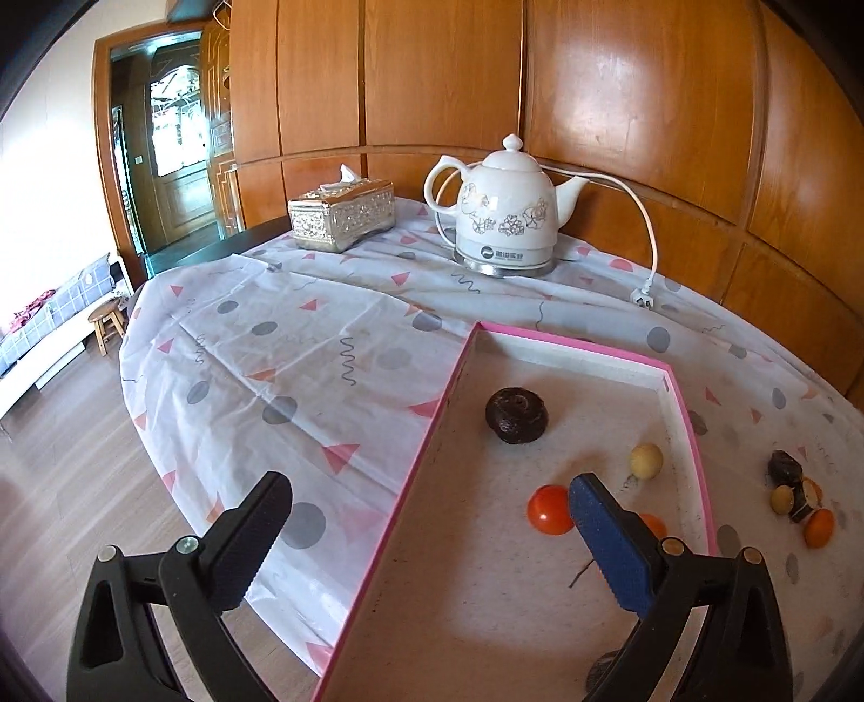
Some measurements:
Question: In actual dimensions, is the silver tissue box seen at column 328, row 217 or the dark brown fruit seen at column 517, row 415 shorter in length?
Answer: the dark brown fruit

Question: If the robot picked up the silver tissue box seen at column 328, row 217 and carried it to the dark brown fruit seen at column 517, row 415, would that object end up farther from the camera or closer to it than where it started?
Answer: closer

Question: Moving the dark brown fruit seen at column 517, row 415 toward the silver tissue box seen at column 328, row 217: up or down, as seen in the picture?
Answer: up

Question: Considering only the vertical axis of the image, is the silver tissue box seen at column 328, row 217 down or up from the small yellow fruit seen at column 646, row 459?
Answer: up

